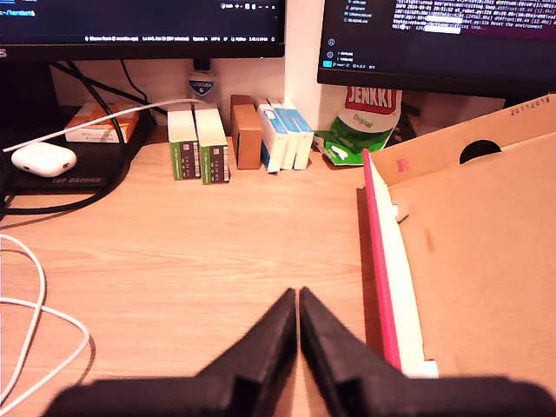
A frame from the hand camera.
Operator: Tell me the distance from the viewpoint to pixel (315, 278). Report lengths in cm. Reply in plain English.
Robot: Along the camera's viewing axis, pixel (315, 278) is 33.3 centimetres out.
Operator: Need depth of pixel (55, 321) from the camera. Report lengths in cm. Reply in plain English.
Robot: Seen from the camera, pixel (55, 321) lies at a depth of 28.0 centimetres.
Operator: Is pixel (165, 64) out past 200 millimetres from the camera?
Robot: Yep
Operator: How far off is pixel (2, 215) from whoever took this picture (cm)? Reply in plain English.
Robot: Along the camera's viewing axis, pixel (2, 215) is 37.9 centimetres out.
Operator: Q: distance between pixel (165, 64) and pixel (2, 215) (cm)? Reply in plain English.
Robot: distance from pixel (165, 64) to pixel (2, 215) is roughly 29.2 centimetres
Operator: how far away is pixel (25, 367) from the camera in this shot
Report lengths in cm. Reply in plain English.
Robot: The distance from the camera to pixel (25, 367) is 24.6 centimetres.
